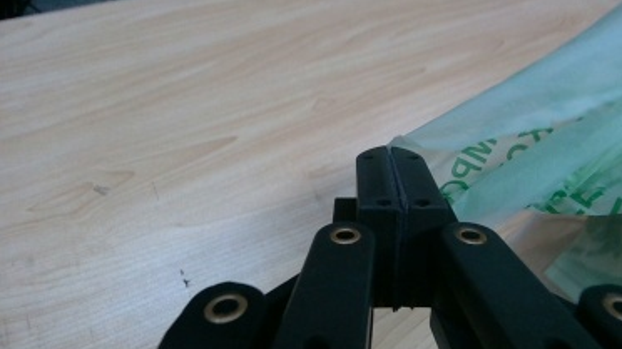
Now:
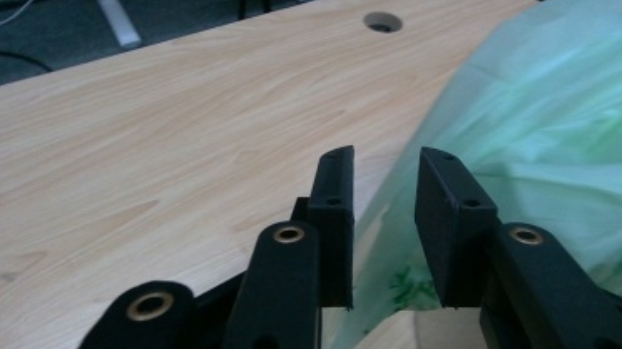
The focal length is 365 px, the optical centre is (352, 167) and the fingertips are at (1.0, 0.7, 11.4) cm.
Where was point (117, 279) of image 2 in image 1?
[198, 208]
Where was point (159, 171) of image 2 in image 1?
[238, 107]
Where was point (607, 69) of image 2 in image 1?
out of view
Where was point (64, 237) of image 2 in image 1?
[149, 161]
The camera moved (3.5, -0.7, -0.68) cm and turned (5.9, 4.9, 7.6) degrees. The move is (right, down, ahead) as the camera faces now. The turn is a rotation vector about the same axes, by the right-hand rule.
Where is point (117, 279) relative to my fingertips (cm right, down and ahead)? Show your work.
Same point in image 1: (198, 208)
Lens distortion: small
Corrected for the turn = (198, 208) rotated by (-5.9, -4.9, -7.6) degrees = (166, 273)
Disparity in x = 166 − 117 = 49 px
Pixels from centre = 166 − 352 = -186 px
Depth = (focal length × move right − pixels from centre × move ahead) / disparity = (365 × 3.5 − (-186) × (-0.68)) / 49 = (1277.5 − 126.48) / 49 = 1151.02 / 49 = 23.5 cm
Right of the camera ≈ -15.3 cm
Down from the camera ≈ 7.3 cm
From the fingertips = (right, down, depth) − fingertips = (-15.3, 7.3, 23.5) − (1.0, 0.7, 11.4) = (-16.3, 6.6, 12.1) cm
Between the fingers? no
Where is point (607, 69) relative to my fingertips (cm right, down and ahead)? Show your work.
Same point in image 1: out of view, so can't triangulate
Estimated depth ≈ 12.0 cm
Right of the camera = (x − centre x) × depth / focal length = (607 − 352) × 12.0 / 365 = 8.4 cm
Down from the camera = (y − centre y) × depth / focal length = (69 − 167) × 12.0 / 365 = -3.2 cm
From the fingertips = (right, down, depth) − fingertips = (8.4, -3.2, 12.0) − (1.0, 0.7, 11.4) = (7.4, -3.9, 0.6) cm
Between the fingers? no
